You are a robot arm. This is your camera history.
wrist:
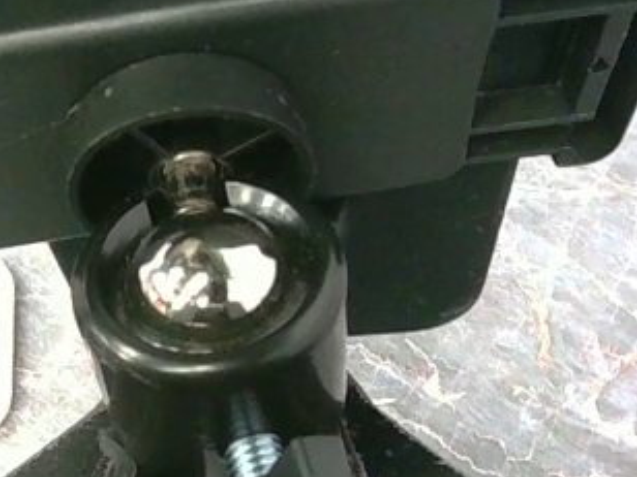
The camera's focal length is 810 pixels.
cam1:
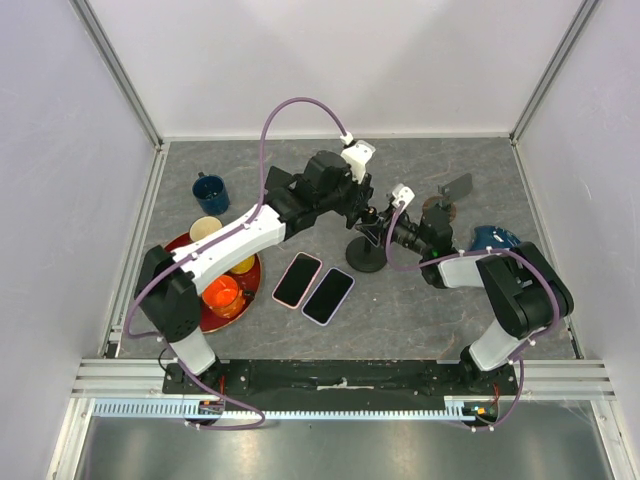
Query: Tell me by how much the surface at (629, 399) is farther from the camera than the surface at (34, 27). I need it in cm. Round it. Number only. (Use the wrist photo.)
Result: 18
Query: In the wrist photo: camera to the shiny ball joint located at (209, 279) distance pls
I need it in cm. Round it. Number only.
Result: 8
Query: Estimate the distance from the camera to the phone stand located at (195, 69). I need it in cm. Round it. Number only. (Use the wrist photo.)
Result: 8
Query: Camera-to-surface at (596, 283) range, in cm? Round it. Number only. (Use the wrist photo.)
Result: 28
